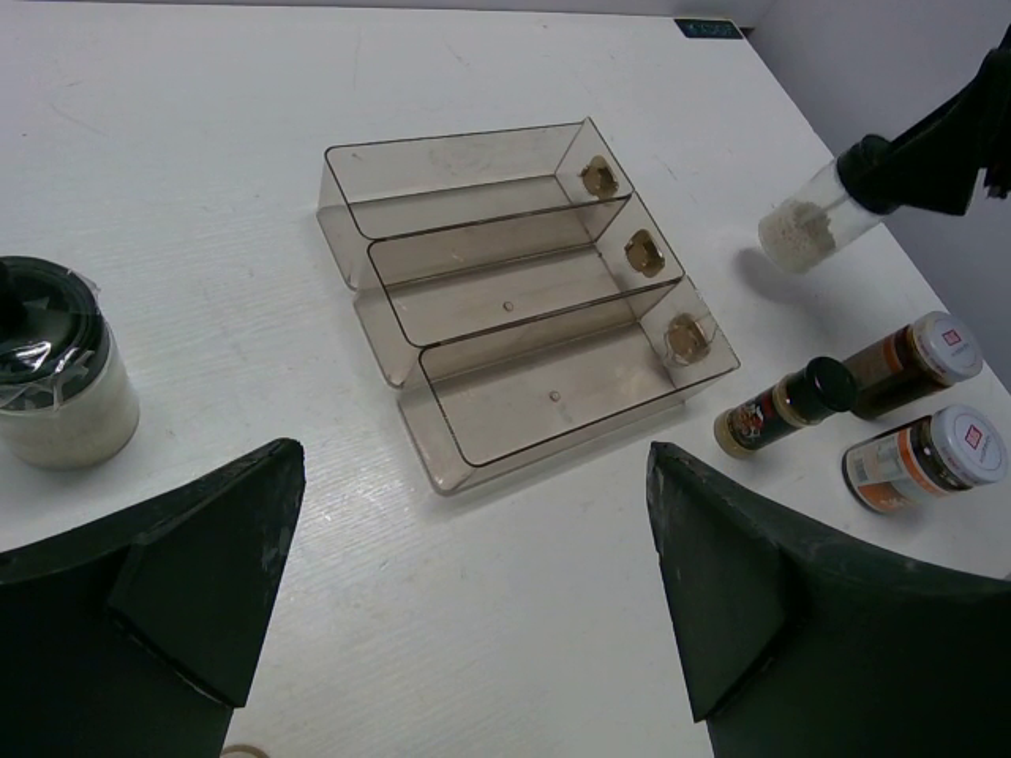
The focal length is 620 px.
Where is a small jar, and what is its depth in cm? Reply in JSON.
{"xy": [945, 454], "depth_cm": 44.8}
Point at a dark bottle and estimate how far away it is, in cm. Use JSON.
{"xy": [812, 394], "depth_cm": 41.1}
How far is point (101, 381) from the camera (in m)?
0.278
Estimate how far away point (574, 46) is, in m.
0.663
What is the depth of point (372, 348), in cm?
42.4
